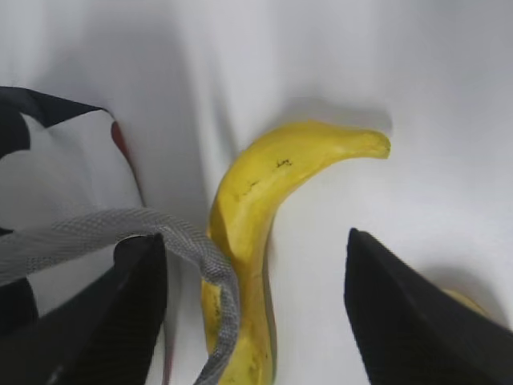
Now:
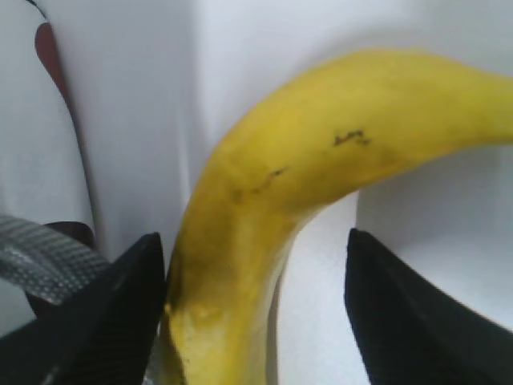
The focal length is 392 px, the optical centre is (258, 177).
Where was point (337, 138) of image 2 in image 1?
[278, 164]
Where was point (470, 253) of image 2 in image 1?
[361, 217]
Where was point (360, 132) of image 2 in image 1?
[287, 160]
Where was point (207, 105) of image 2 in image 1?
[213, 156]
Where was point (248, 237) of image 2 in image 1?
[241, 219]
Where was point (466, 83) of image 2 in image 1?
[329, 132]
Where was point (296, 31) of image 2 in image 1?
[257, 112]
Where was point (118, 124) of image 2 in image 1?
[159, 175]
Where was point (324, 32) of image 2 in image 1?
[271, 111]
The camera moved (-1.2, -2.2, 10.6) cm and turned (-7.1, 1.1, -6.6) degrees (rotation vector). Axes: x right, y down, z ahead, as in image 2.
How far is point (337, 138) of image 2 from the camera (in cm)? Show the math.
In image 1: (278, 164)
Lens distortion: small
With the camera's turn undone = (278, 164) rotated by (7.1, -1.1, 6.6) degrees = (275, 117)
Disparity in x = 275 - 337 = -62 px
Pixels from centre = 275 - 258 = 17 px
Depth = (focal length * move right - pixels from centre * move ahead) / disparity = (392 * (-1.2) - 17 * 10.6) / (-62) = (-470.4 - 180.2) / (-62) = -650.6 / (-62) = 10.5 cm
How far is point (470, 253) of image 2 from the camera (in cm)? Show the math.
In image 1: (361, 217)
Lens distortion: small
With the camera's turn undone = (361, 217) rotated by (7.1, -1.1, 6.6) degrees = (350, 179)
Disparity in x = 350 - 470 = -120 px
Pixels from centre = 350 - 258 = 92 px
Depth = (focal length * move right - pixels from centre * move ahead) / disparity = (392 * (-1.2) - 92 * 10.6) / (-120) = (-470.4 - 975.2) / (-120) = -1445.6 / (-120) = 12.0 cm
